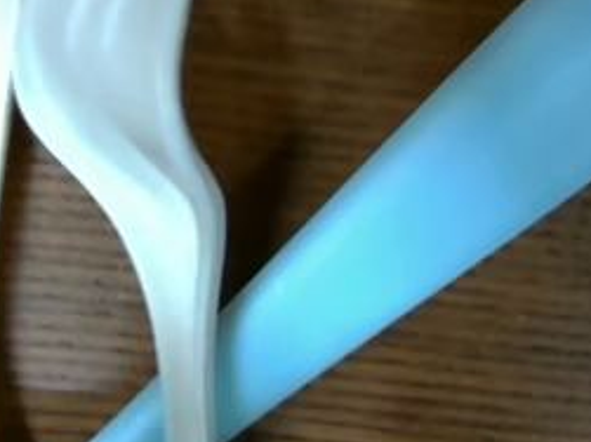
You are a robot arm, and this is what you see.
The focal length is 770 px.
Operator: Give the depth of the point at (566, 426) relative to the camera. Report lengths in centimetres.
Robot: 10.8 cm
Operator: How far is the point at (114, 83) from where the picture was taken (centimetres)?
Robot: 8.8 cm
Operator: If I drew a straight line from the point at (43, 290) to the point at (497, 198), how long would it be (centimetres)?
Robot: 5.9 cm
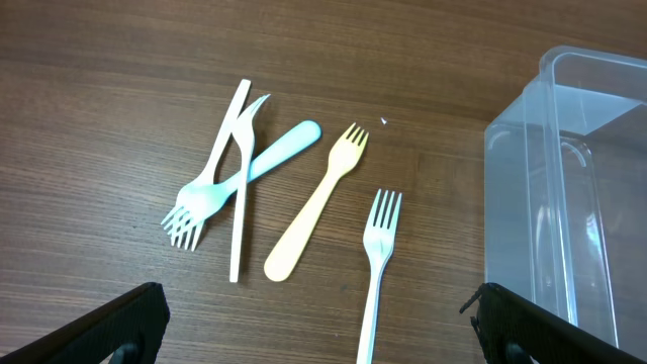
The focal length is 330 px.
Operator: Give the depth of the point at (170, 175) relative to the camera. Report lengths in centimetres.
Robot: 28.4 cm
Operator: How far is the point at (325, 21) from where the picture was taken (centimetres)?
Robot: 35.5 cm
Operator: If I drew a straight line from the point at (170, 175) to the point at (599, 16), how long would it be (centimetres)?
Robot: 52.0 cm
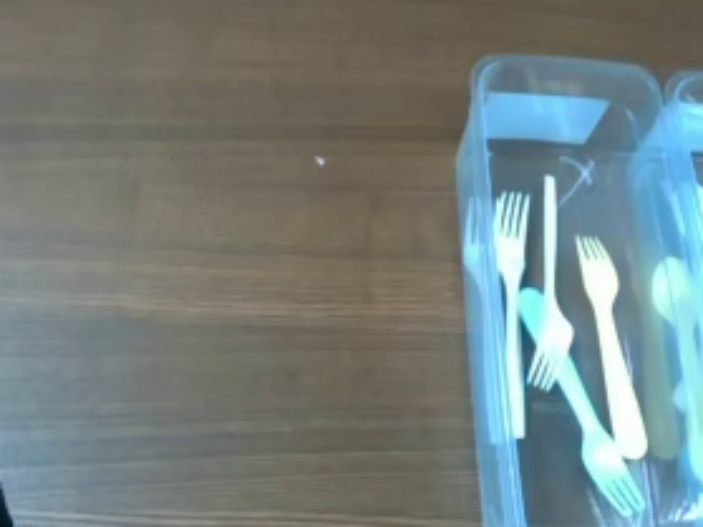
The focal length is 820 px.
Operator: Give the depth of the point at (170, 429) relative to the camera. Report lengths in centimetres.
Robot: 51.3 cm
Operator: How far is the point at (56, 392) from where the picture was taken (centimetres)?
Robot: 51.6 cm
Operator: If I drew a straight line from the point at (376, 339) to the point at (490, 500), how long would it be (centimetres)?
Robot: 12.4 cm
